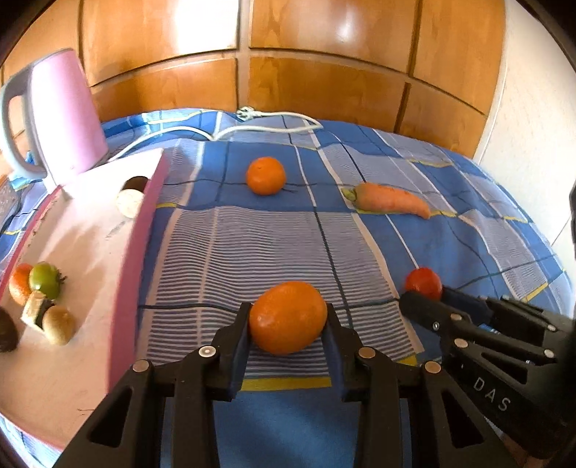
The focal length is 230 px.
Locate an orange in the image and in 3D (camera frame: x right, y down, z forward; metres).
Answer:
(287, 317), at (0.000, 0.036, 0.092)

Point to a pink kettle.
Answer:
(64,115)

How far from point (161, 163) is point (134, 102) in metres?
0.314

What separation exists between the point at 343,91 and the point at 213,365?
0.528 meters

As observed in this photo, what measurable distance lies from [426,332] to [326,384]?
8.0cm

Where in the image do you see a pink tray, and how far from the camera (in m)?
(134,265), 0.122 m

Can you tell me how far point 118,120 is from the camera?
13.36 inches

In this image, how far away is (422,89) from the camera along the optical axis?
1.336 ft

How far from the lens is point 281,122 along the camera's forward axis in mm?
377

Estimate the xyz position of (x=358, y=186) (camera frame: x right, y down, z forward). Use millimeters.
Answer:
(72, -50, 219)

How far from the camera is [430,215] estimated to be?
0.766 ft

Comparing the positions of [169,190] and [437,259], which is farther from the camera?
[169,190]

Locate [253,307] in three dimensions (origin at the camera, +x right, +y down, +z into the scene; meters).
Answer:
(-0.016, 0.034, 0.100)

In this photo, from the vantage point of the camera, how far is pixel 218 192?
222mm

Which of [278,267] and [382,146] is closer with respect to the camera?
[278,267]

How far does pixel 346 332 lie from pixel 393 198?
16.8 cm

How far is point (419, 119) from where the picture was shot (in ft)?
1.530

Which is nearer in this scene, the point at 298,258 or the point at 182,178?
the point at 298,258

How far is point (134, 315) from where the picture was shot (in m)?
0.108

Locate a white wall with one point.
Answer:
(536, 115)

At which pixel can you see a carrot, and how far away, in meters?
(388, 201), 0.211 meters

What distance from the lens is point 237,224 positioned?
0.189m

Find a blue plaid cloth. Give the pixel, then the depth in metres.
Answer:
(273, 243), 0.176 metres
